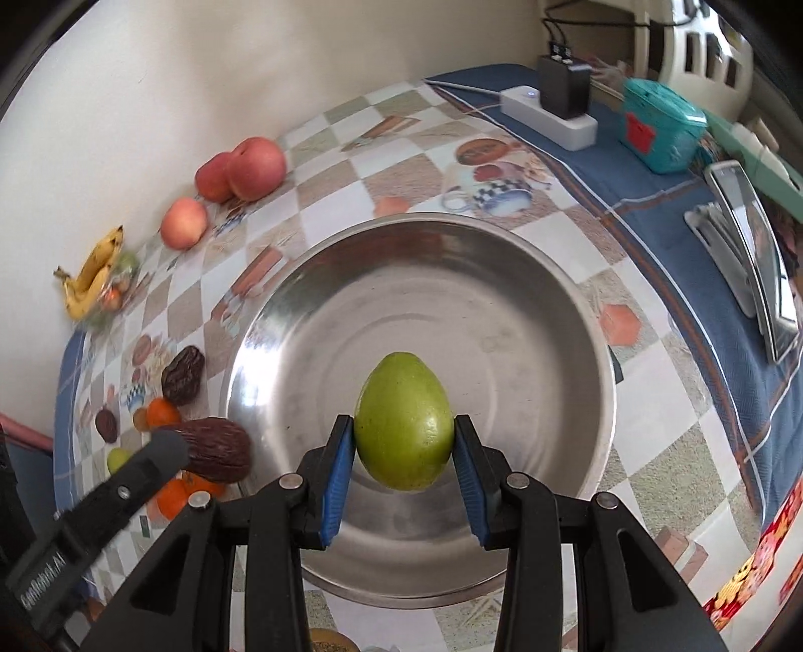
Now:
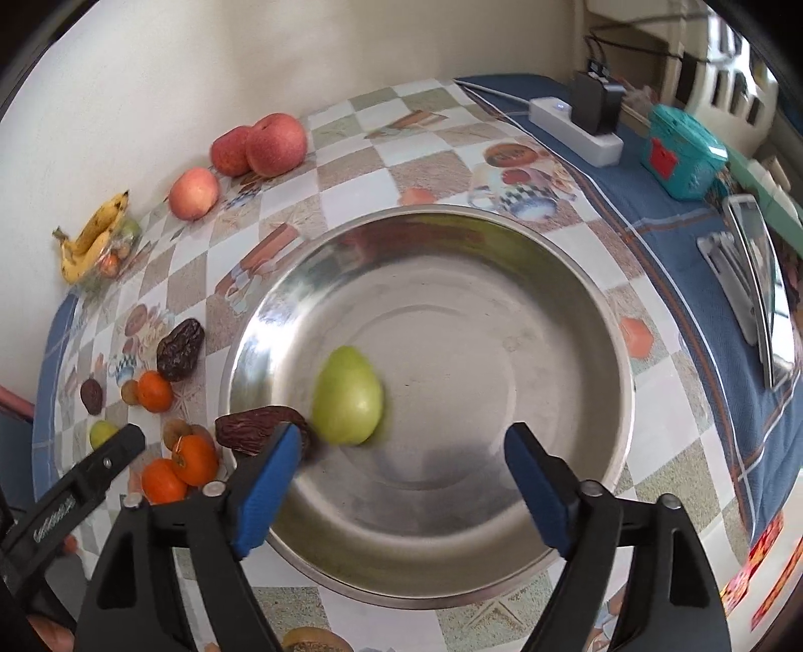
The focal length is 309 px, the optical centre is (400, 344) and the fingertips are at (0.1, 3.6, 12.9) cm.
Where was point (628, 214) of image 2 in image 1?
[607, 196]
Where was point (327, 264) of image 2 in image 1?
[308, 284]
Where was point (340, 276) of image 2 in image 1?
[321, 294]
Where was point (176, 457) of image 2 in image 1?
[186, 477]
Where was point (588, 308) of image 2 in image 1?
[562, 300]
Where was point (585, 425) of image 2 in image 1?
[568, 420]
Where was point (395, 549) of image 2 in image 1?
[387, 553]
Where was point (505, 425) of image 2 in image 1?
[486, 427]
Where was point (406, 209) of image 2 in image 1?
[378, 222]
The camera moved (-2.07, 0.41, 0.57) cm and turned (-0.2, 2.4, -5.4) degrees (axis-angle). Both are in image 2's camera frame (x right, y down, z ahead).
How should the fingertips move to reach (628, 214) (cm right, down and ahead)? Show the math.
Match in image 1: (607, 196)
Lens distortion: too large to triangulate
Estimated depth: about 19.1 cm
Right of the camera: about 19.4 cm
Down from the camera: about -11.1 cm
Offset = (right, down, depth) - fingertips = (19.4, -11.1, 19.1) - (0.1, 3.6, 12.9) = (19.3, -14.7, 6.2) cm
Between the fingers? no
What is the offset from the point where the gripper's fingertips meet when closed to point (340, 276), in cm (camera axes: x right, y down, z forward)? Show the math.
Match in image 1: (321, 294)
Lens distortion: small
With the camera's turn undone = (321, 294) rotated by (0.2, -2.4, 5.4) degrees = (312, 284)
Disparity in x = 312 - 340 = -28 px
Pixels from centre = 312 - 400 = -88 px
Depth = (focal length * move right - pixels from centre * move ahead) / disparity = (309 * (-2.07) - (-88) * 0.57) / (-28) = (-639.63 - (-50.16)) / (-28) = -589.47 / (-28) = 21.1 cm
Right of the camera: about -4.2 cm
Down from the camera: about -4.8 cm
Offset = (right, down, depth) - fingertips = (-4.2, -4.8, 21.1) - (0.1, 3.6, 12.9) = (-4.3, -8.4, 8.2) cm
Between the fingers? no
